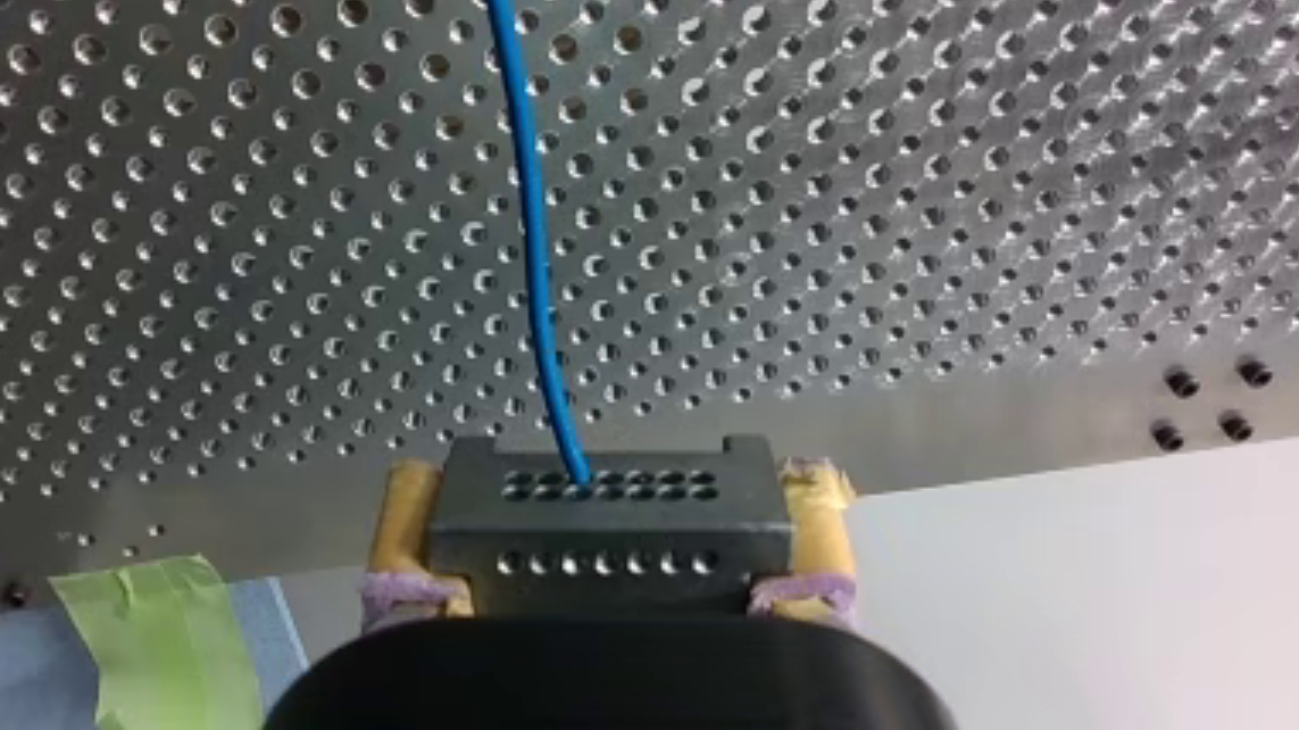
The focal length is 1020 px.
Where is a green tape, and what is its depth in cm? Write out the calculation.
Position in the image: (151, 612)
Edge pixels: (96, 662), (244, 638)
Apparent size = √((244 - 96)² + (662 - 638)²) = 150 px
True size ≈ 7.0 cm
Depth = focal length · true size / apparent size = 1020 · 7.0 / 150 = 47.6 cm
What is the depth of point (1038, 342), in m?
0.401
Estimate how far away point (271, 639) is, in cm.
48.8
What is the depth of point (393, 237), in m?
0.352
